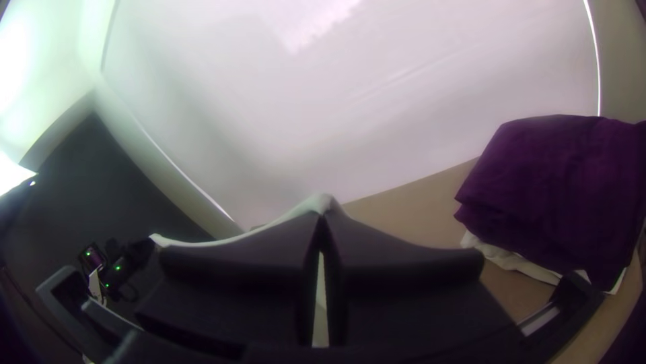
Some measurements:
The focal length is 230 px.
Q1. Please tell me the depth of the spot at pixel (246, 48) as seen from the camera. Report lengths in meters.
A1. The camera is 0.613 m from the spot at pixel (246, 48).

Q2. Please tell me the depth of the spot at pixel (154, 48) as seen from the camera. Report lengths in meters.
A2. The camera is 0.661 m from the spot at pixel (154, 48).

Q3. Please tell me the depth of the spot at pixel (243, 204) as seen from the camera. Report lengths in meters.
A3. The camera is 1.154 m from the spot at pixel (243, 204).

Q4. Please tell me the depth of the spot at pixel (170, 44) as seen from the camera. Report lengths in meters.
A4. The camera is 0.640 m from the spot at pixel (170, 44).

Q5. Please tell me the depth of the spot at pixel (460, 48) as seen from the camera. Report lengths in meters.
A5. The camera is 0.470 m from the spot at pixel (460, 48).

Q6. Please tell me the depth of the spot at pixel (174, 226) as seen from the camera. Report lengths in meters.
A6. The camera is 1.450 m from the spot at pixel (174, 226).

